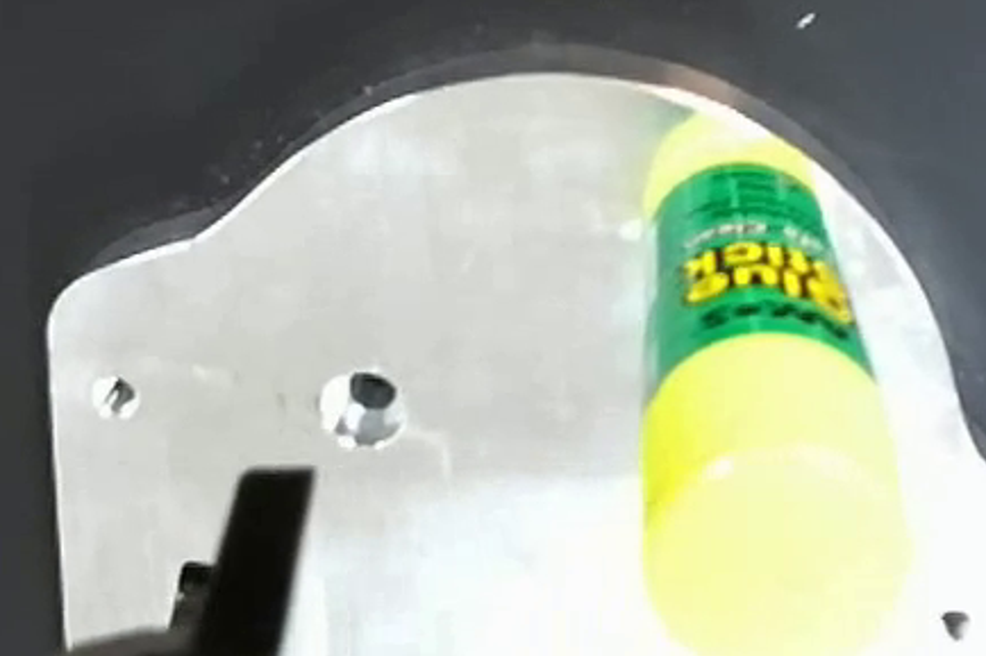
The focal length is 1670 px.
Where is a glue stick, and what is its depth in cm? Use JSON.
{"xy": [757, 427], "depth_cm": 20.0}
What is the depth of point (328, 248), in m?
0.30
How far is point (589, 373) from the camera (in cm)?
30.1
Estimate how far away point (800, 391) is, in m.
0.21
